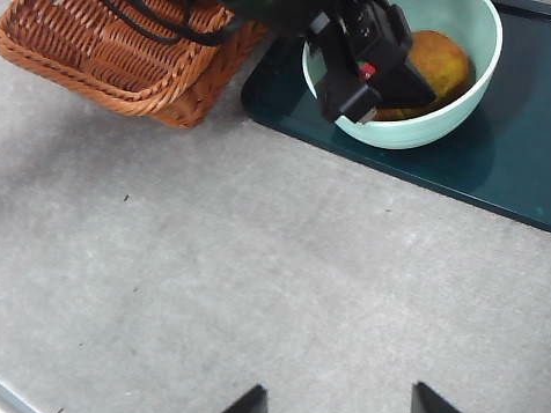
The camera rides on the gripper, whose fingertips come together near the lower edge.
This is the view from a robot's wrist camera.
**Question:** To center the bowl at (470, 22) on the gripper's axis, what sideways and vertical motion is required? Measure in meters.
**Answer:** right 0.084 m / up 0.102 m

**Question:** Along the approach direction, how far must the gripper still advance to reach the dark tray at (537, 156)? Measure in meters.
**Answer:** approx. 0.233 m

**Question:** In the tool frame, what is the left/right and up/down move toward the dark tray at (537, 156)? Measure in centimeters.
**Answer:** right 12.7 cm / up 2.3 cm

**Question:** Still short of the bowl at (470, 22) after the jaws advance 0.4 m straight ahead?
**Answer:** no

